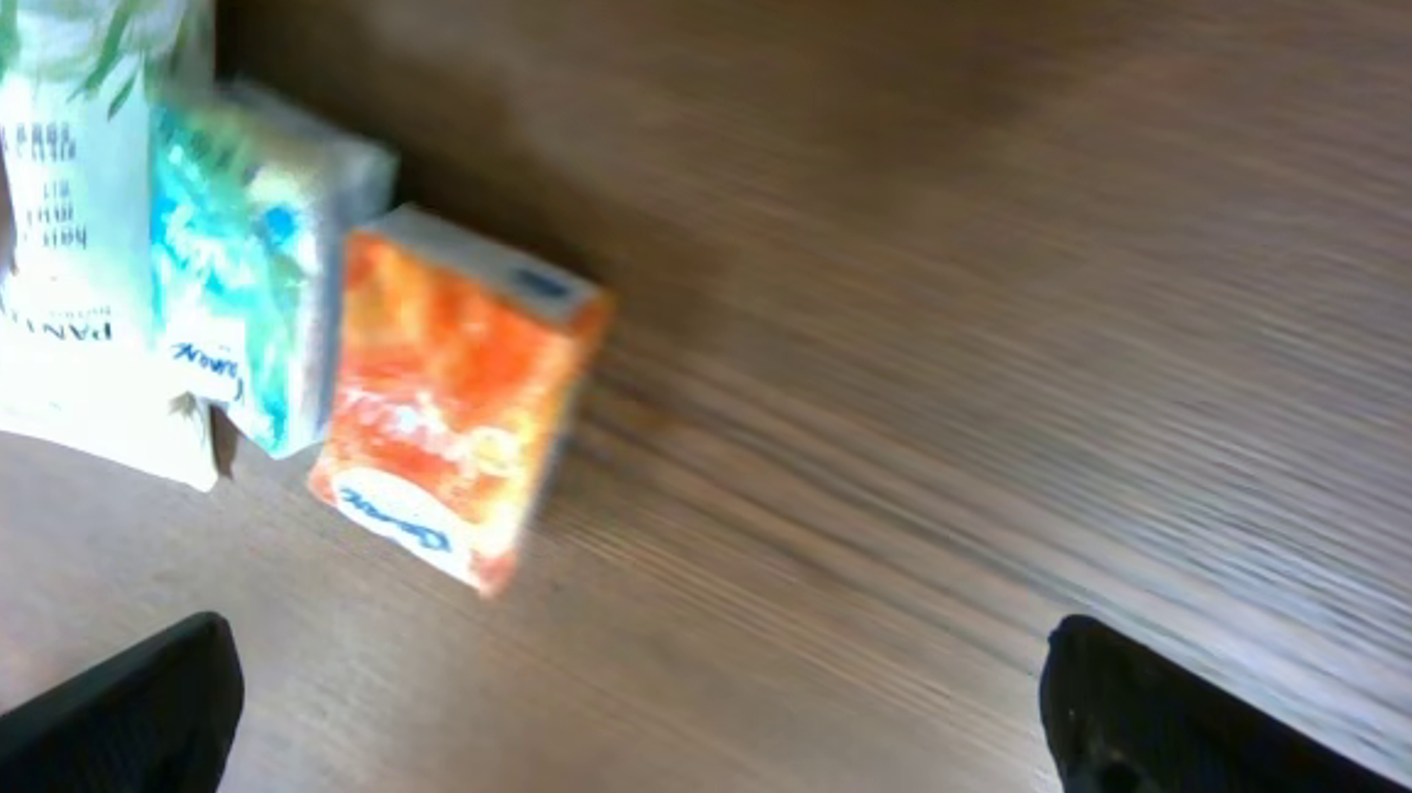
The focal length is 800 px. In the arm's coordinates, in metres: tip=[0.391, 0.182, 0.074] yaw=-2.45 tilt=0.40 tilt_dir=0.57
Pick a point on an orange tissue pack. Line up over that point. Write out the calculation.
Orange tissue pack: at (475, 326)
Where the gripper would land: (781, 403)
Error right in the image ≈ -0.055 m
Error up in the image ≈ 0.018 m
Image right, in the arm's axes = (cos(yaw), sin(yaw)) = (cos(-2.45), sin(-2.45)) = (-0.770, -0.638)
Image up, in the arm's axes = (-sin(yaw), cos(yaw)) = (0.638, -0.770)
Move = error right × image right + error up × image up = -0.055 × (-0.770, -0.638) + 0.018 × (0.638, -0.770) = (0.054, 0.021) m
Target = tip + move = (0.391, 0.182) + (0.054, 0.021) = (0.445, 0.203) m
Distance to move = √(0.054² + 0.021²) = 0.058 m
Already lined up (within 0.02 m)? 0.058 ≥ 0.02, so no
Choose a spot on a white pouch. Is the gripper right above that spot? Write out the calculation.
White pouch: at (89, 1)
Where the gripper would land: (781, 403)
Error right in the image ≈ -0.131 m
Error up in the image ≈ 0.077 m
Image right, in the arm's axes = (cos(yaw), sin(yaw)) = (cos(-2.45), sin(-2.45)) = (-0.770, -0.638)
Image up, in the arm's axes = (-sin(yaw), cos(yaw)) = (0.638, -0.770)
Move = error right × image right + error up × image up = -0.131 × (-0.770, -0.638) + 0.077 × (0.638, -0.770) = (0.150, 0.024) m
Target = tip + move = (0.391, 0.182) + (0.150, 0.024) = (0.541, 0.206) m
Distance to move = √(0.150² + 0.024²) = 0.152 m
Lined up (within 0.02 m)? 0.152 ≥ 0.02, so no
